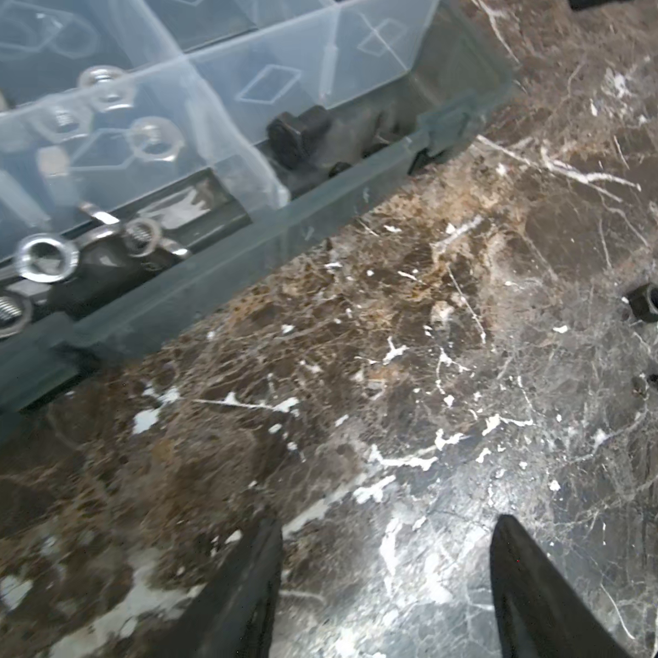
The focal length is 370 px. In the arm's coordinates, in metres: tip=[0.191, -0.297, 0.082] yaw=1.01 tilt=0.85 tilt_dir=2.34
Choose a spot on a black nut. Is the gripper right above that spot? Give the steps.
Black nut: pixel (650, 300)
Going straight down, the gripper lands at: (340, 510)
Gap right in the image ~ 0.187 m
Gap up in the image ~ 0.107 m
Image right, in the arm's axes = (cos(yaw), sin(yaw)) = (cos(1.01), sin(1.01)) = (0.532, 0.847)
Image up, in the arm's axes = (-sin(yaw), cos(yaw)) = (-0.847, 0.532)
Move = gap right * image right + gap up * image up = 0.187 * (0.532, 0.847) + 0.107 * (-0.847, 0.532) = (0.009, 0.215) m
Target = tip + move = (0.191, -0.297) + (0.009, 0.215) = (0.200, -0.082) m
Distance to move = sqrt(0.009**2 + 0.215**2) = 0.215 m
Lined up (within 0.02 m)? 0.215 >= 0.02, so no
